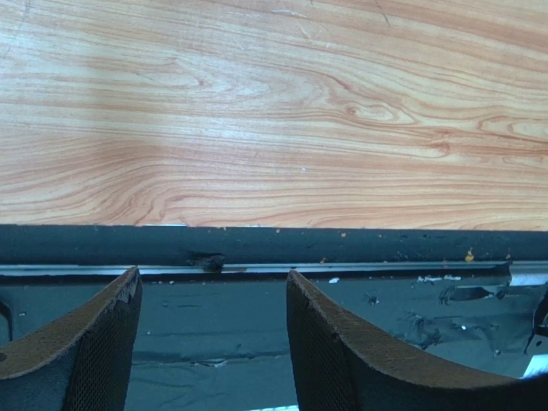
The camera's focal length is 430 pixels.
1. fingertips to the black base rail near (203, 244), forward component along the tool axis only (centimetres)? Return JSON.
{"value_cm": 8.6}
